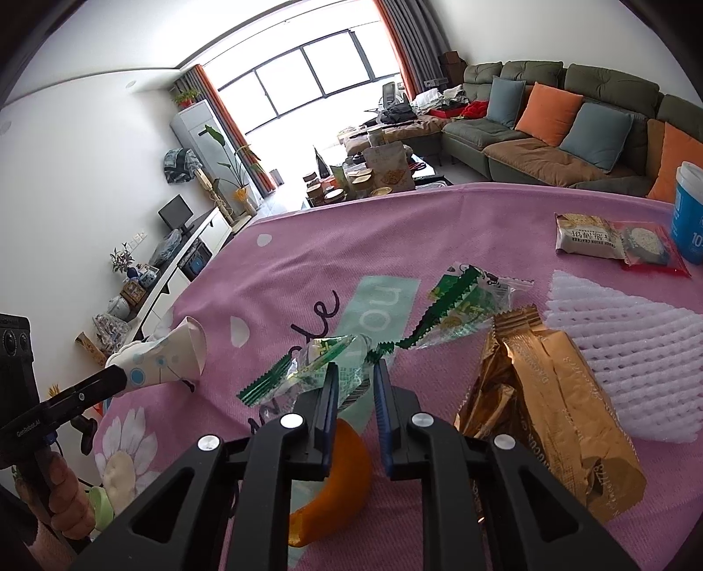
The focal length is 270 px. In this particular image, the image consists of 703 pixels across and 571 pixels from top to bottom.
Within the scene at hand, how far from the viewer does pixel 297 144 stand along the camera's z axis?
13.428 ft

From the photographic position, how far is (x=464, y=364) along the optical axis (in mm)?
132

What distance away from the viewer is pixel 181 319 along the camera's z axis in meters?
0.272

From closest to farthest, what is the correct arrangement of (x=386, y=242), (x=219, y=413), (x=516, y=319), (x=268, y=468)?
(x=268, y=468) < (x=516, y=319) < (x=219, y=413) < (x=386, y=242)

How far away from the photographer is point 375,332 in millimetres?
170

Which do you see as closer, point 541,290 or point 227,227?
point 541,290

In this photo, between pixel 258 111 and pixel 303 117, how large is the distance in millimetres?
866

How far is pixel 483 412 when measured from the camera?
0.291 feet

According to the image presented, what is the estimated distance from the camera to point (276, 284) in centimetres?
24.5

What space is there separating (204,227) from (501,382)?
2.768 metres

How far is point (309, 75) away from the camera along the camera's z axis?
337.8 cm

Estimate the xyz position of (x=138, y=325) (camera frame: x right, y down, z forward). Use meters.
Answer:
(-1.407, 0.139, 1.340)

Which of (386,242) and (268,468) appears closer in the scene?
(268,468)

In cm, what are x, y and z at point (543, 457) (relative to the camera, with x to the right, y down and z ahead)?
(6.2, 5.0, 6.1)

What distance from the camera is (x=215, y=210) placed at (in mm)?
2530

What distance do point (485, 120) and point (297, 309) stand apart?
7.149 feet

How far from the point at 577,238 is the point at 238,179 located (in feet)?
11.555
